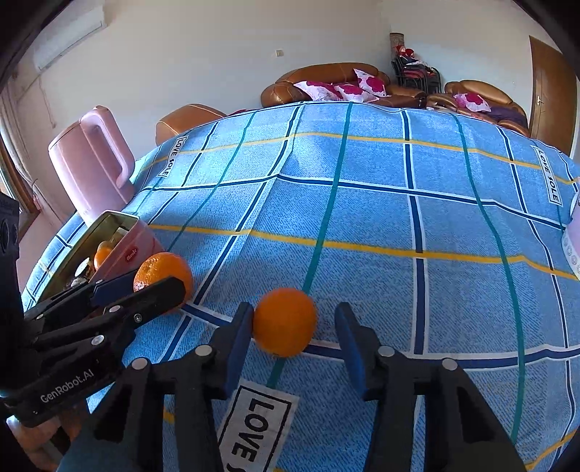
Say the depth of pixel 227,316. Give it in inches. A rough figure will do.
About 6 in.
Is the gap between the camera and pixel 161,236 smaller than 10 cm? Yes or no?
No.
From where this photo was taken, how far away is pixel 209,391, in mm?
About 61 mm.
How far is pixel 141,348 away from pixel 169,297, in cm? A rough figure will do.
About 7 cm.
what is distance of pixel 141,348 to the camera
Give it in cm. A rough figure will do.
About 13 cm.
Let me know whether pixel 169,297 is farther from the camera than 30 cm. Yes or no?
No.
